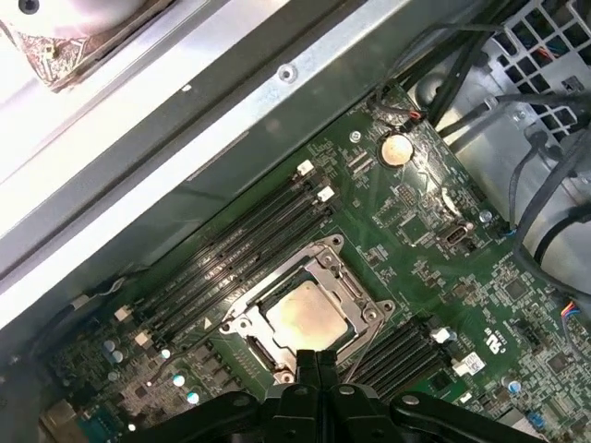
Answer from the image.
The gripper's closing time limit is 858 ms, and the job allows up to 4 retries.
Input: How far does the surface at (563, 195) lie from the point of view of this shot? I need it in inches. Just the number.
Output: 9.9
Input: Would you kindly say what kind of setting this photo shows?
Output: Inside an open computer case
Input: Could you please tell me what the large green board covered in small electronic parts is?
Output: A computer motherboard
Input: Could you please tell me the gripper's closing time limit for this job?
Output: The gripper's closing time limit is 858 ms.
Input: Please report the distance between the lens and the surface at (304, 281). I need it in inches. Just the number.
Output: 9.3
Input: how far away is the surface at (223, 20) from the camera in this shot
I need it in inches. Just the number.
Output: 10.5
Input: depth from camera for the spot at pixel (325, 266)
I need it in inches. Just the number.
Output: 9.3
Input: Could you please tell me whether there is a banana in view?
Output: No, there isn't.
